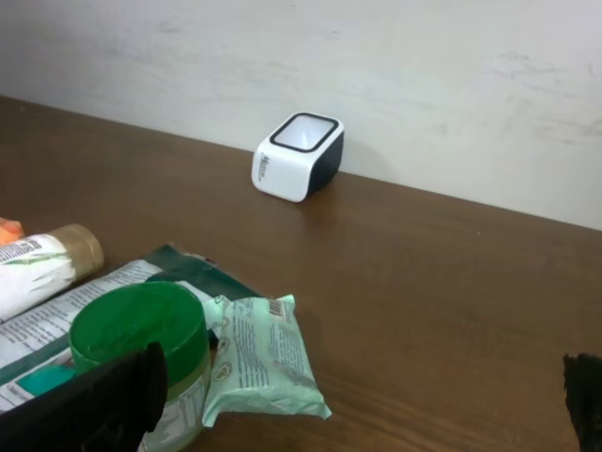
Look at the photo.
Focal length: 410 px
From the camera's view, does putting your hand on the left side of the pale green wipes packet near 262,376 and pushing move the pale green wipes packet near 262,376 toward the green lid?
no

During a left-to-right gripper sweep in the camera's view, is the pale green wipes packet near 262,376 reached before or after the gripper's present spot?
before

